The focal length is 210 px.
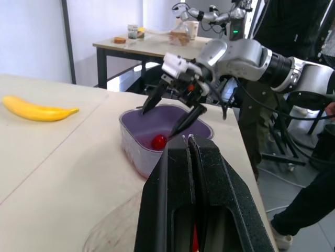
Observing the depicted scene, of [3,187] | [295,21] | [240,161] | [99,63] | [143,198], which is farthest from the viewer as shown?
[99,63]

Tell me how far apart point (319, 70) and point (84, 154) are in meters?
0.437

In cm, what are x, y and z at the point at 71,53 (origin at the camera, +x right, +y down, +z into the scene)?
(-52.3, -38.9, 109.7)

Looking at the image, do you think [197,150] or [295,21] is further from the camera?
[295,21]

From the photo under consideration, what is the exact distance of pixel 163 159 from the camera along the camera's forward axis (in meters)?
0.074

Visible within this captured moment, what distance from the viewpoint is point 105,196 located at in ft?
1.033

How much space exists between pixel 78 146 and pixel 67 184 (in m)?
0.103

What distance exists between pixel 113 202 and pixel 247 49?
323mm

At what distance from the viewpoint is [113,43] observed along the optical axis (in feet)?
4.037

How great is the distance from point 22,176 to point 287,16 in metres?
1.103

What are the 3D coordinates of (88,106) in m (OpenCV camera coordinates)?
(-0.218, -0.053, 0.562)

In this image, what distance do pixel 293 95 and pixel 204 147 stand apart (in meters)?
0.351

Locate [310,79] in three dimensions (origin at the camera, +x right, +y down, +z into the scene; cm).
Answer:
(23.2, -7.6, 33.3)

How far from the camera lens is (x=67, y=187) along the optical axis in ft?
1.061

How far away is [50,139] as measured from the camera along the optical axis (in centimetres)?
42.5

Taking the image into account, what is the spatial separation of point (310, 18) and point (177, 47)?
2.406ft

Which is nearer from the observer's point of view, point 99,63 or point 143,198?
point 143,198

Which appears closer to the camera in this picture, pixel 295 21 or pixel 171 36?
pixel 295 21

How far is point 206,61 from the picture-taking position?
1.148 ft

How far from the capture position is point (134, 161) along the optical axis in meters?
0.352

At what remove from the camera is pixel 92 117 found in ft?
1.703

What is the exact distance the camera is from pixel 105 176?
35.0cm

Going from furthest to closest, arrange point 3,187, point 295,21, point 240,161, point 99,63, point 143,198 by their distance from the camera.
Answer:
point 99,63, point 295,21, point 240,161, point 3,187, point 143,198
